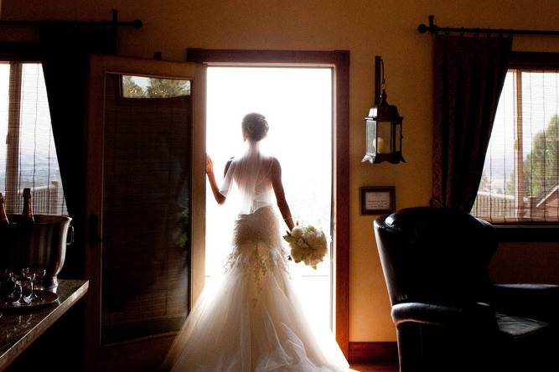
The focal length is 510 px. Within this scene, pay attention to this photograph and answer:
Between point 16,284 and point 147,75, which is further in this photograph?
point 147,75

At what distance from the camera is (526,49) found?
3.92 meters

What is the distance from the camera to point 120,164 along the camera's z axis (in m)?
3.55

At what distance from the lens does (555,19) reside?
155 inches

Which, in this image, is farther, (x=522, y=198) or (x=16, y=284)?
(x=522, y=198)

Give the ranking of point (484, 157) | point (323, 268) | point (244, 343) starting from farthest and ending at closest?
point (323, 268) > point (484, 157) > point (244, 343)

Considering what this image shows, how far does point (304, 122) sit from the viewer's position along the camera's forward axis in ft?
21.9

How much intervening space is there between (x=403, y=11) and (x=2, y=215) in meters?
3.12

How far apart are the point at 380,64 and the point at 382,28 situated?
10.7 inches

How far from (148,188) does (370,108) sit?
1.74 meters

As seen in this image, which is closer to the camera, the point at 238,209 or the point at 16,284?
the point at 16,284

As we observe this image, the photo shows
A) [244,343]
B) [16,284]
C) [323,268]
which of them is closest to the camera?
[16,284]

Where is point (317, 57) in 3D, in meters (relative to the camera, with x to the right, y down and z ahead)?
(0.28, -0.96, 3.80)

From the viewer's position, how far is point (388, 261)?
3127mm

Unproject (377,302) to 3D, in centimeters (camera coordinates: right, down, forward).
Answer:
(75, 89, 388)

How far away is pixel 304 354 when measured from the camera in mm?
3229

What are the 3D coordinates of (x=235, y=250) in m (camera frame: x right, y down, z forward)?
(-0.31, 0.45, 3.56)

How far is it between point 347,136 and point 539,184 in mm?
1590

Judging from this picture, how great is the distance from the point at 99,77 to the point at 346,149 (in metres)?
1.83

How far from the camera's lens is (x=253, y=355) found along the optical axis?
319 cm

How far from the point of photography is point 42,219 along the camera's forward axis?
2.01 meters

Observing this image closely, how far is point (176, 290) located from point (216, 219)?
347 cm

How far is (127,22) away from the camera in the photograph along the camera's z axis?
3.72m
